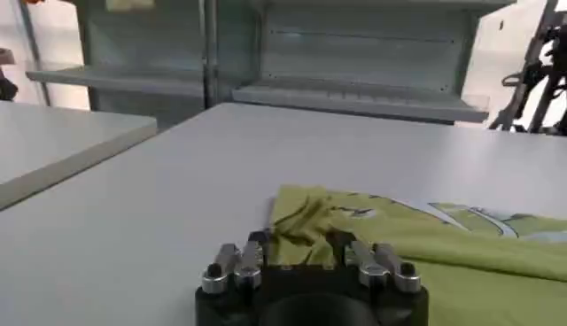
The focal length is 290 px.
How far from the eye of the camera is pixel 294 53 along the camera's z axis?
136.1cm

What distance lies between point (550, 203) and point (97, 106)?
6.278ft

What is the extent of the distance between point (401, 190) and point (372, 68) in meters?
1.144

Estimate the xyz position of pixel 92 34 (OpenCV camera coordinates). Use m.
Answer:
(-1.003, -0.689, 1.516)

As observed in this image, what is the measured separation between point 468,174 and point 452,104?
2.789 feet

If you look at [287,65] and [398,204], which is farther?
[287,65]

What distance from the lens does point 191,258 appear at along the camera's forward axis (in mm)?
204

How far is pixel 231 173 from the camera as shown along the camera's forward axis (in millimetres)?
334

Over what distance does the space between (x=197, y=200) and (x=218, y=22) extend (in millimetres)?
875

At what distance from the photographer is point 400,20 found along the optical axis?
123.2 centimetres

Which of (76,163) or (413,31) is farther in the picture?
(413,31)

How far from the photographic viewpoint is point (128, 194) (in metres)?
0.280

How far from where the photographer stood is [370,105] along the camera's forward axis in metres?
1.042

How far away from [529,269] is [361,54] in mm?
1257

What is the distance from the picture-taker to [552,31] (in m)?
1.022

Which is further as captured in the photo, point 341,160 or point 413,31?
point 413,31

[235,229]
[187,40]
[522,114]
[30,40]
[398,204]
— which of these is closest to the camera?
[235,229]

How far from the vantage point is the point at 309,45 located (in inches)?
52.62

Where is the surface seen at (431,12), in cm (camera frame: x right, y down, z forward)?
(61.1, -63.7, 120.0)

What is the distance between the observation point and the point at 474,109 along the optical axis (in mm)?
1008

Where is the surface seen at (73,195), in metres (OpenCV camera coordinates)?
(-0.199, 0.027, 0.273)

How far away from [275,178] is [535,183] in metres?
0.311

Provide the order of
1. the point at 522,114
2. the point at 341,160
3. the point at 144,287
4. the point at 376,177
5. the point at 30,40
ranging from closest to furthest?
1. the point at 144,287
2. the point at 376,177
3. the point at 341,160
4. the point at 522,114
5. the point at 30,40
